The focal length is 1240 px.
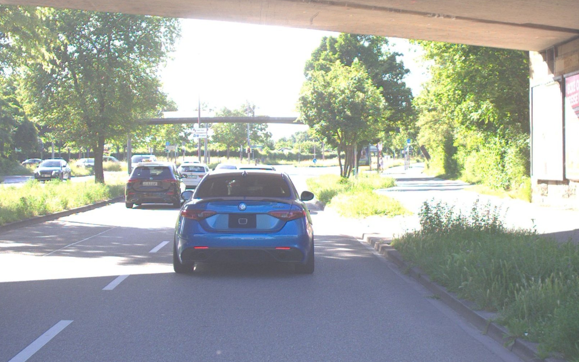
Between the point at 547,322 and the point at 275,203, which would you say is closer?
the point at 547,322

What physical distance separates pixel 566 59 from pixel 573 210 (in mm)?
4916

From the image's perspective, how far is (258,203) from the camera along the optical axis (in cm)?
1545

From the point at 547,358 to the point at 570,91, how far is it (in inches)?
990

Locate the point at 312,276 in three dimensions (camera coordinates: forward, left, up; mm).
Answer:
(16111, -302, -1239)

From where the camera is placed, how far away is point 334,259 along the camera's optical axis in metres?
19.3

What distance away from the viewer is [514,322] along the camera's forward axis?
10.6m

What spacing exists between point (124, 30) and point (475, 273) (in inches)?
1647

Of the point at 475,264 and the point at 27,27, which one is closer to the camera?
the point at 475,264

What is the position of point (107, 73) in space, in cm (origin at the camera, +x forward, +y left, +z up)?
(5173, 763, 446)

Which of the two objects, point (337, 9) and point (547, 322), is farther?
point (337, 9)

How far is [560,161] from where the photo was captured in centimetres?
3430

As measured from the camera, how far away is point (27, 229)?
26.4 metres

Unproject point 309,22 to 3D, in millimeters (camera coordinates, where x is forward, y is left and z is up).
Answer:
(27626, -453, 3523)

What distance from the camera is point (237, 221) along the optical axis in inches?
606

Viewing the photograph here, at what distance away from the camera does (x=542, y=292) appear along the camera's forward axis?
10702 mm

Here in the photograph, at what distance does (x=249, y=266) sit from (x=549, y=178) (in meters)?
21.8

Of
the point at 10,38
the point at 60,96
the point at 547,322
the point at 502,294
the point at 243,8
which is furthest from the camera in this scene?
the point at 60,96

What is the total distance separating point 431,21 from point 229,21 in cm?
459

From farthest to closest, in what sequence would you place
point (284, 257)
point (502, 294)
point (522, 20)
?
point (522, 20) > point (284, 257) > point (502, 294)

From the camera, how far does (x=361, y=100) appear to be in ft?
203

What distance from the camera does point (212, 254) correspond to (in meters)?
15.4

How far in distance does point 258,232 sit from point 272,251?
0.30m
